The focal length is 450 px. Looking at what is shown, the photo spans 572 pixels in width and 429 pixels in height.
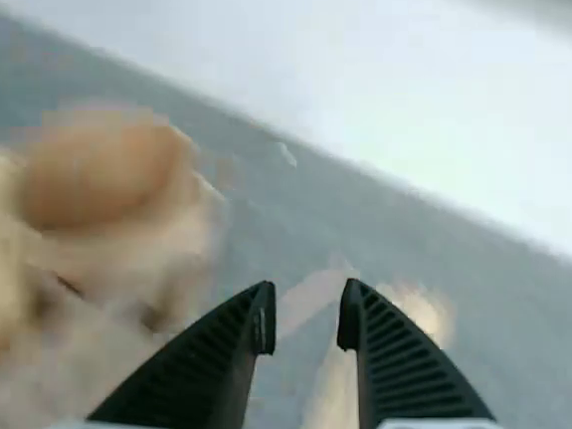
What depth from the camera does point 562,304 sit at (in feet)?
1.333

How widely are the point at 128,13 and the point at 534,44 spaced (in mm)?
413

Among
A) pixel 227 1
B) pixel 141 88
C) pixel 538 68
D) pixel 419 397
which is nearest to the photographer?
pixel 419 397

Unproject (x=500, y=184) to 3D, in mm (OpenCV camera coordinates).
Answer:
(210, -29, 430)

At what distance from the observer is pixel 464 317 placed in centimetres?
37.8

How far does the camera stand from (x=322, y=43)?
0.423 metres

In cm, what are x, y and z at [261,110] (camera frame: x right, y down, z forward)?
(-2.8, -11.7, 50.6)

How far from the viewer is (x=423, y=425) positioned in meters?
0.074

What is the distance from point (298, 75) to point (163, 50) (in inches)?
6.67

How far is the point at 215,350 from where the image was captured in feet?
0.320

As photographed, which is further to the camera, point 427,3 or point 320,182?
point 320,182

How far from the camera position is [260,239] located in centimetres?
39.6

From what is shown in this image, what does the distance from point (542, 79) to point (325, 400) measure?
0.301 meters

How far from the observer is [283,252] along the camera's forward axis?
0.391 m

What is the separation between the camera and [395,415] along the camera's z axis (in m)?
0.079

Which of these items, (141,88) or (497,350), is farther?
(141,88)

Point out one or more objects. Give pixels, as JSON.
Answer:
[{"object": "cups", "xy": [98, 180]}]

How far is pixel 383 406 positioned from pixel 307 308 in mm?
278
